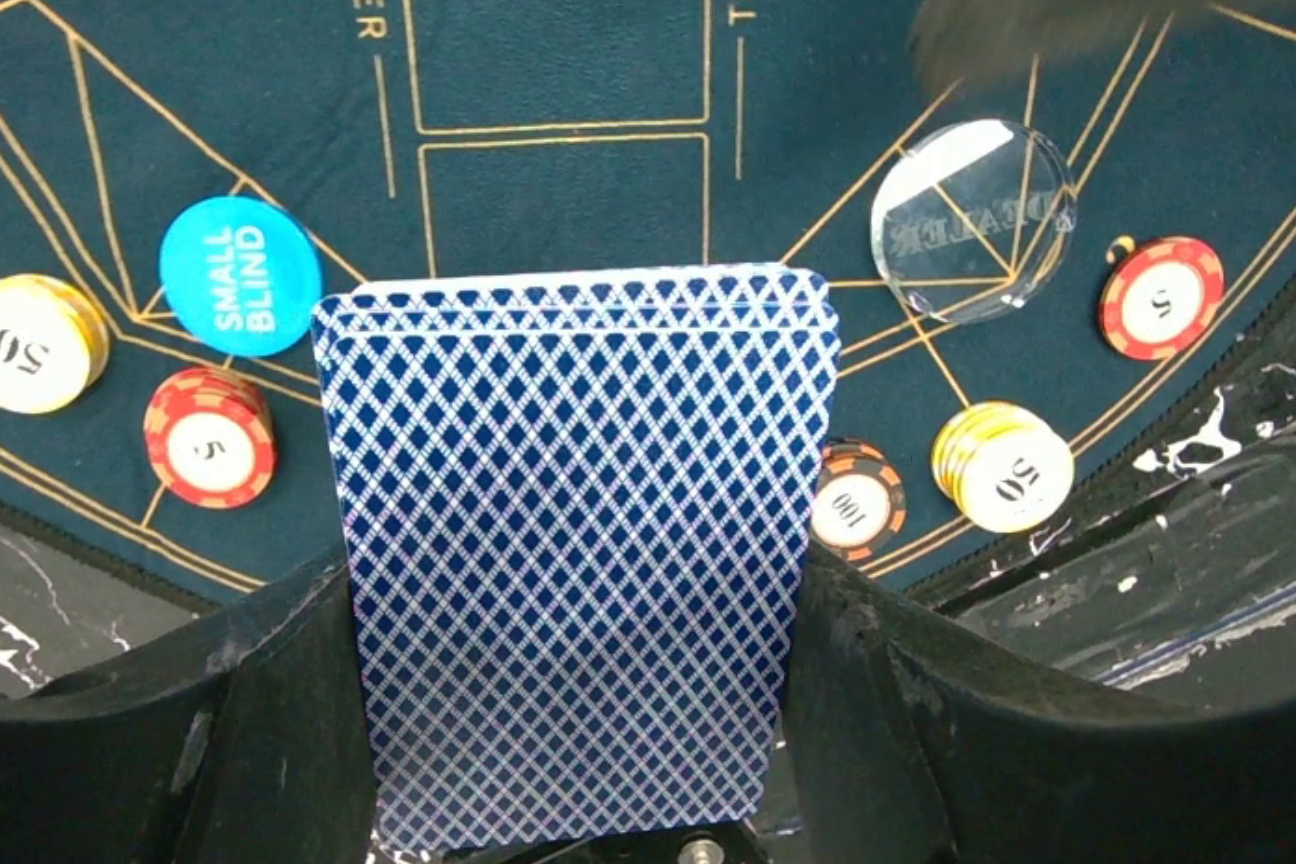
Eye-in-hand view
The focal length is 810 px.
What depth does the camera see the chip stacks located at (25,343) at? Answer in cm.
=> 24.2 cm.
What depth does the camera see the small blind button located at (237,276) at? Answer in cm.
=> 24.9 cm.
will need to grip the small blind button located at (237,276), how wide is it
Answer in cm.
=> 5.1 cm.
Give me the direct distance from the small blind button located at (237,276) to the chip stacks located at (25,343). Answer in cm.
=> 6.6 cm.
